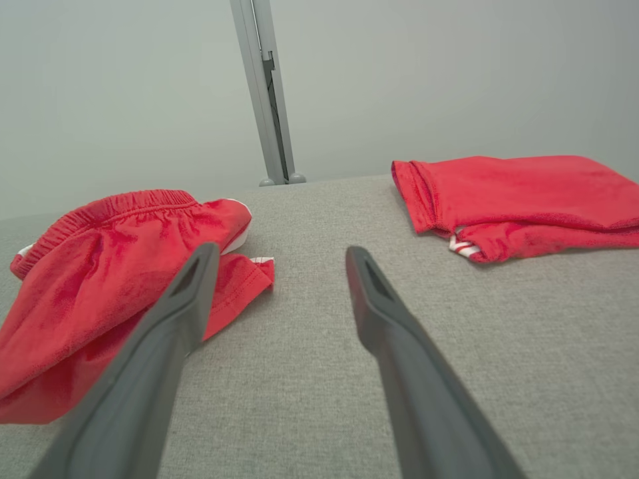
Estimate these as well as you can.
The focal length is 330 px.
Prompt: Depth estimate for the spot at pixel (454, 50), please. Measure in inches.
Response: 23.5 in.

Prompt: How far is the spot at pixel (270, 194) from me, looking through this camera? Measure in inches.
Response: 16.8 in.

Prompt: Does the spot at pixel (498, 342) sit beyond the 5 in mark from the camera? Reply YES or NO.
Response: YES.

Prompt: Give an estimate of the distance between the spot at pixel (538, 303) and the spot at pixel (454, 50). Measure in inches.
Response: 20.9 in.

